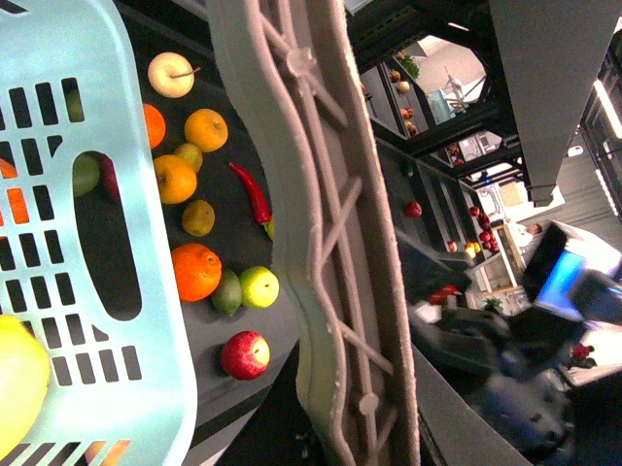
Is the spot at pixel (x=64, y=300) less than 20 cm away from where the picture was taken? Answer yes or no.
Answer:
no
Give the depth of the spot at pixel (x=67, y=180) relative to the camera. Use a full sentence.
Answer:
Looking through the camera, the spot at pixel (x=67, y=180) is about 23.3 cm away.
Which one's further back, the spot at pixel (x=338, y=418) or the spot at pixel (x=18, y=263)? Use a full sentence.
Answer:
Comparing how far the spot at pixel (x=338, y=418) and the spot at pixel (x=18, y=263) are from the camera, the farther is the spot at pixel (x=18, y=263).
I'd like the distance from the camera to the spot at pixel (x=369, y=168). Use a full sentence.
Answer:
The distance from the camera to the spot at pixel (x=369, y=168) comes out to 6.5 cm.
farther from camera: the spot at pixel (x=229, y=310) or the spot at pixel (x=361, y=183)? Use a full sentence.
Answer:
Given the spot at pixel (x=229, y=310) and the spot at pixel (x=361, y=183), the farther one from the lens is the spot at pixel (x=229, y=310).
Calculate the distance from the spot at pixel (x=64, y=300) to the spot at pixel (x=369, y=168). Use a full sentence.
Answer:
Taking depth into account, the spot at pixel (x=64, y=300) and the spot at pixel (x=369, y=168) are 25.1 cm apart.
